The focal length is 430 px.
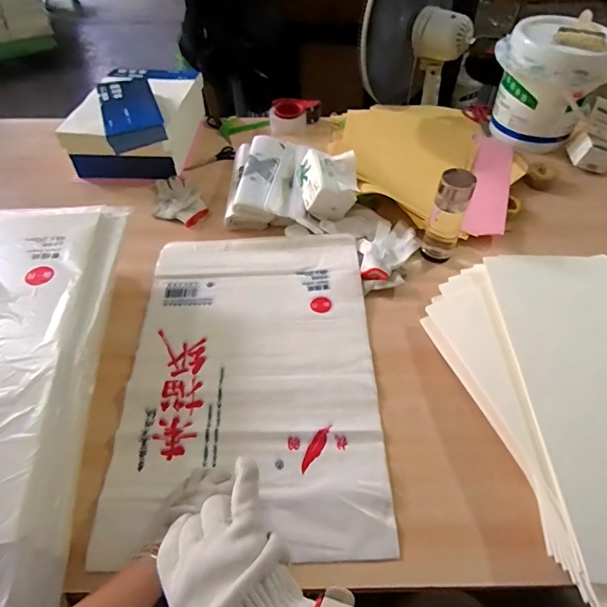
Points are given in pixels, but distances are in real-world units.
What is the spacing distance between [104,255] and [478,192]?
0.811 metres

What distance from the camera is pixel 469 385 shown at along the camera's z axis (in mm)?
687

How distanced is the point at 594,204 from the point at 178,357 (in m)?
1.055

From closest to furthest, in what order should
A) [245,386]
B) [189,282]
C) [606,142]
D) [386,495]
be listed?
[386,495]
[245,386]
[189,282]
[606,142]

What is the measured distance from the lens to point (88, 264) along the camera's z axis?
665 mm

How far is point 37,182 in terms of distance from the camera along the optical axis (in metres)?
1.195

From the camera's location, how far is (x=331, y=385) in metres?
0.708

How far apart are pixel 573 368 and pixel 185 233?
793 mm

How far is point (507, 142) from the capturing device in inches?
47.20

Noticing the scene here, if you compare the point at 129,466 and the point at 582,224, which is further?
the point at 582,224

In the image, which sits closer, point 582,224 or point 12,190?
point 582,224

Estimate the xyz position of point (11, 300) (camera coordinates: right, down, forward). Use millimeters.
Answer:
(-415, -5, 610)

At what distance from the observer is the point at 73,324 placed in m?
0.587

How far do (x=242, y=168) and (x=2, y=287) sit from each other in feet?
1.870

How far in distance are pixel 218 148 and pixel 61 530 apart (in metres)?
0.950

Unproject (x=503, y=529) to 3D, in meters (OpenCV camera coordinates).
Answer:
(0.267, 0.302, 0.575)

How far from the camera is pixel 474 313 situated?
74.7 centimetres

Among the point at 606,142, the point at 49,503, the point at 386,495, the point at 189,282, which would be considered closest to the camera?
the point at 49,503

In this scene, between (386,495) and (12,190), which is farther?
(12,190)

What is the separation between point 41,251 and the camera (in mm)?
675

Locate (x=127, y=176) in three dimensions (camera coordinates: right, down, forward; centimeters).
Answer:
(-43.1, -31.0, 105.1)

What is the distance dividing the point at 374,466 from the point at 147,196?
0.821 m

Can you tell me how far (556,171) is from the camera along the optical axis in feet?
3.553
